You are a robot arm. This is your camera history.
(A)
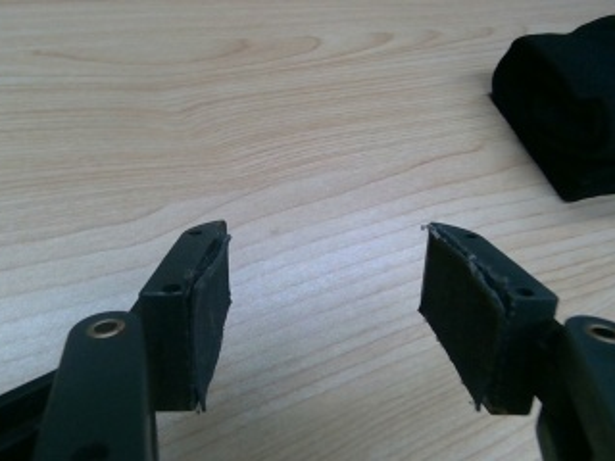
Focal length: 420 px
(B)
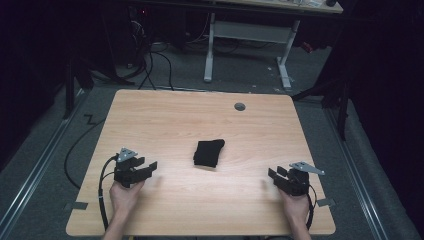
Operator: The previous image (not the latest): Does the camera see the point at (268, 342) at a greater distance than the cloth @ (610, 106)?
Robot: No.
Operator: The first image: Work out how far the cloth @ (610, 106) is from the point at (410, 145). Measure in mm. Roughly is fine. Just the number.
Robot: 83
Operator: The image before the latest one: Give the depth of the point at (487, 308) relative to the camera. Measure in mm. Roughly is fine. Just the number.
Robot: 75
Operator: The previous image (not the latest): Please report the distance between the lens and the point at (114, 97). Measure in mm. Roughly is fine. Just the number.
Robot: 173
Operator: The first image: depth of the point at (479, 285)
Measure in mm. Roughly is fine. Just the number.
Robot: 78
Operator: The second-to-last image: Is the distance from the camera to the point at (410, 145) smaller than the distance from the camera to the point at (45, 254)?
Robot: No.
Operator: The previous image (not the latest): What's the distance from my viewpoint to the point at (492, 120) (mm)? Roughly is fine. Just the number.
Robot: 227
